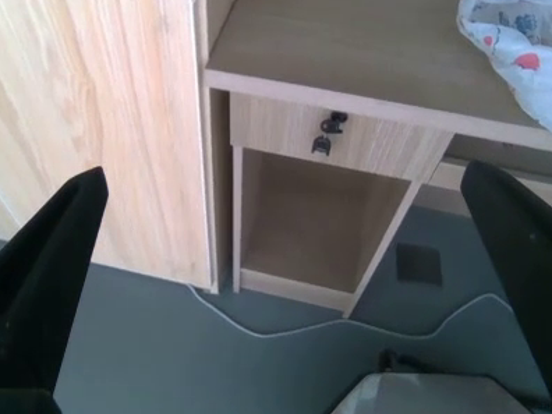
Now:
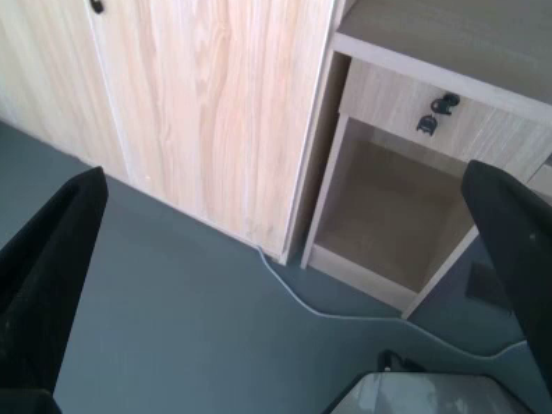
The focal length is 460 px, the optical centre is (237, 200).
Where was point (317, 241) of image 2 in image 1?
[243, 266]
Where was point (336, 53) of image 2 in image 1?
[212, 90]
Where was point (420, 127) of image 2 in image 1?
[315, 148]
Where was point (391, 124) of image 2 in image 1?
[286, 149]
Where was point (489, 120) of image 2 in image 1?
[380, 130]
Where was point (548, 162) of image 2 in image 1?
[443, 160]
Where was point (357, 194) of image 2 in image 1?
[274, 205]
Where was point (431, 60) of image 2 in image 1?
[309, 83]
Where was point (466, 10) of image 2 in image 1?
[334, 19]
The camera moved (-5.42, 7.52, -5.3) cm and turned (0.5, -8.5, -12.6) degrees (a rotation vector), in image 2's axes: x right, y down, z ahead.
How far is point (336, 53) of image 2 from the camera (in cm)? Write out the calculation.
In image 1: (212, 90)
Lens distortion: small
Corrected for the turn = (212, 90) rotated by (-0.5, 8.5, 12.6) degrees = (304, 98)
Parallax in y = 98 - 53 = 45 px
Pixels from centre = 98 - 200 = -102 px
Depth = (focal length × move down - pixels from centre × move ahead) / parallax = (460 × 7.52 - (-102) × (-5.3)) / 45 = (3459.2 - 540.6) / 45 = 2918.6 / 45 = 64.9 cm
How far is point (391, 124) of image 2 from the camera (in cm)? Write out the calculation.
In image 1: (286, 149)
Lens distortion: small
Corrected for the turn = (286, 149) rotated by (-0.5, 8.5, 12.6) degrees = (366, 171)
Parallax in y = 171 - 124 = 47 px
Pixels from centre = 171 - 200 = -29 px
Depth = (focal length × move down - pixels from centre × move ahead) / parallax = (460 × 7.52 - (-29) × (-5.3)) / 47 = (3459.2 - 153.7) / 47 = 3305.5 / 47 = 70.3 cm
